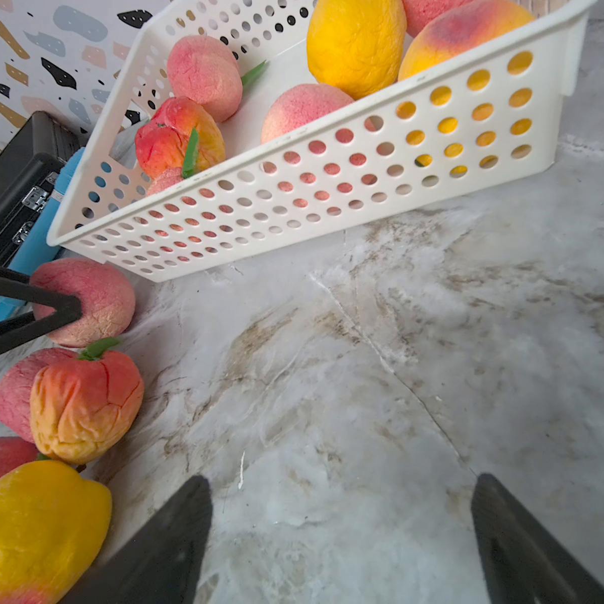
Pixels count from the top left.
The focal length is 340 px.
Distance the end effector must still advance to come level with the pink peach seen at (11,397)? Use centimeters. Approx. 11.4 centimeters.
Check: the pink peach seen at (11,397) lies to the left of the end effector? Yes
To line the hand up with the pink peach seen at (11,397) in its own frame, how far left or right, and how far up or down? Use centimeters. The sideways and vertical offset from the gripper's axis to the pink peach seen at (11,397) is 22.6 centimeters left and 7.0 centimeters down.
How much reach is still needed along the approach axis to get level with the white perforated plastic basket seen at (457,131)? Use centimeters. About 10.6 centimeters.
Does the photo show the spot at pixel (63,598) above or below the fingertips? The spot at pixel (63,598) appears below the fingertips in the photo.
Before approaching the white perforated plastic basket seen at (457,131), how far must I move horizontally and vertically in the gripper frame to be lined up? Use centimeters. The gripper should go 5.1 centimeters right and 8.3 centimeters up.
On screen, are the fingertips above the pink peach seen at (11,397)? No.
